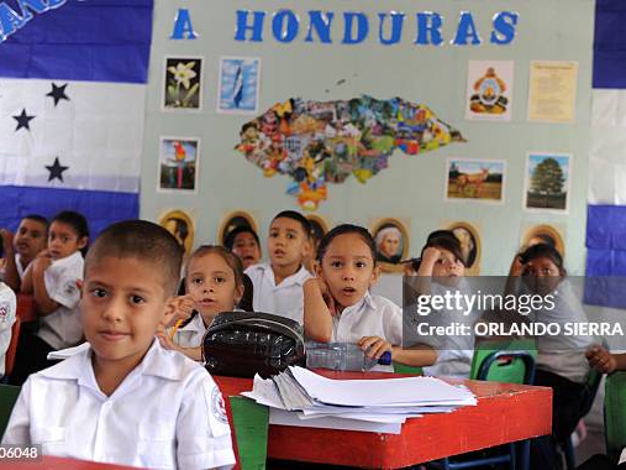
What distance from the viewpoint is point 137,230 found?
1.52 metres

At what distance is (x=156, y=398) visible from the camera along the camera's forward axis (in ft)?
4.85

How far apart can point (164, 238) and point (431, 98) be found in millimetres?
3809

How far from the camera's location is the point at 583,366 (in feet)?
12.1

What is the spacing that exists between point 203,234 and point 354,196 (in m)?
0.87

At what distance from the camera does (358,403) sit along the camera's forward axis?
1.58 m

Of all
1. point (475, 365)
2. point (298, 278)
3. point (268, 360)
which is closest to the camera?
point (268, 360)

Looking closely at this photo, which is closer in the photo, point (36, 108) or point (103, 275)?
point (103, 275)

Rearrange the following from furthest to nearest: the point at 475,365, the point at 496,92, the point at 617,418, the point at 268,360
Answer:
1. the point at 496,92
2. the point at 475,365
3. the point at 617,418
4. the point at 268,360

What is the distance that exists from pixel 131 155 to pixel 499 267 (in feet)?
6.94

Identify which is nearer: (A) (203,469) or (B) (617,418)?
(A) (203,469)

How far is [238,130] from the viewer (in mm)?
5377

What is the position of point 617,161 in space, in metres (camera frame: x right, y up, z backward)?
(1.56, 0.38, -5.02)

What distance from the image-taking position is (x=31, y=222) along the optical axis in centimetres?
538

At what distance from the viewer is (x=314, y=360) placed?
230 cm

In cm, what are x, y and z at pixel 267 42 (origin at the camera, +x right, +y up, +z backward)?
(-25, 105, -537)

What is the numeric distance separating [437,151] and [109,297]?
12.6ft

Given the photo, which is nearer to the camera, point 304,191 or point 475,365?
point 475,365

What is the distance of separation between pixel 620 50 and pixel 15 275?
3.39 meters

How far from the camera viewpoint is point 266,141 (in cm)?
534

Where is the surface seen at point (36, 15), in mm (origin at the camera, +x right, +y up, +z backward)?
(-1585, 1257, -5681)

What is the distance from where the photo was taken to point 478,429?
179 cm

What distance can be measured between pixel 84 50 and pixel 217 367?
4019mm
